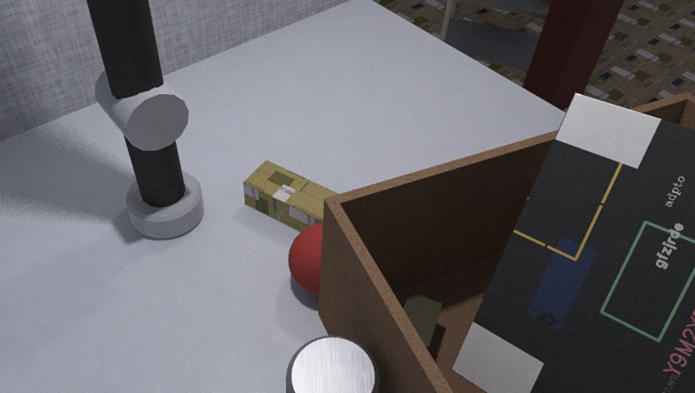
the spot at pixel (677, 118) range from camera (meters): 0.591
the spot at pixel (621, 115) range from camera (meters): 0.389
the spot at pixel (88, 379) range from camera (meters): 0.514
